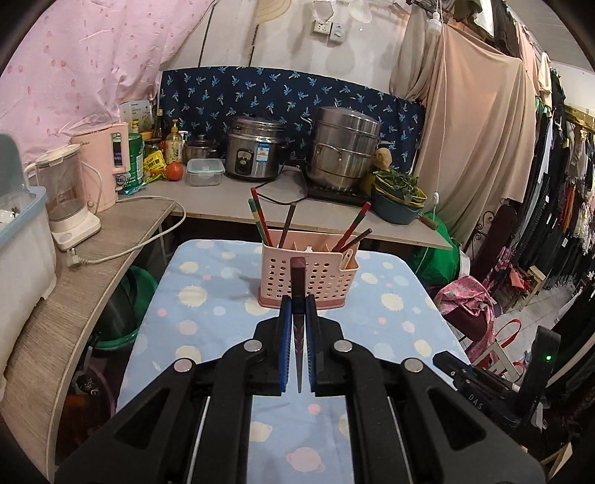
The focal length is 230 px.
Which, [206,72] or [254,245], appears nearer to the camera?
[254,245]

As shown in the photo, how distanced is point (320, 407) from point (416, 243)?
69.3 cm

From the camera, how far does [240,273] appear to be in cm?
51.9

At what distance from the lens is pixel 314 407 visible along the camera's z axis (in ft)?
0.928

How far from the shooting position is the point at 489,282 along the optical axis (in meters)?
1.069

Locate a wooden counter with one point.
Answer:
(79,299)

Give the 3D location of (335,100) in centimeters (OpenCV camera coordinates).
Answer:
(19.2, -71.6, 99.7)

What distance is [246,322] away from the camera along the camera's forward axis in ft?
1.324

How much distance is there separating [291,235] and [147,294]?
541mm

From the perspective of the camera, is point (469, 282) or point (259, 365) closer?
point (259, 365)

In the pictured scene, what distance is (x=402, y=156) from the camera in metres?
1.074

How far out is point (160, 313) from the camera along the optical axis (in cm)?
37.1

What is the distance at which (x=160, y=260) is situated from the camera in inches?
27.11

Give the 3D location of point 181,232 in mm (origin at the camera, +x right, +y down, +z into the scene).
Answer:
(-426, -32, 757)

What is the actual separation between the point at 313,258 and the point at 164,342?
0.307m

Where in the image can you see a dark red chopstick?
[298, 294]

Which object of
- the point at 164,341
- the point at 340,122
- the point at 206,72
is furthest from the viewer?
the point at 206,72

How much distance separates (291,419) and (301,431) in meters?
0.025

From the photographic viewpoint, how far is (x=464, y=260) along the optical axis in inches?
40.76

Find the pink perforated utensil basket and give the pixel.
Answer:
(308, 277)

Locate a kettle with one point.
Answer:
[68, 197]
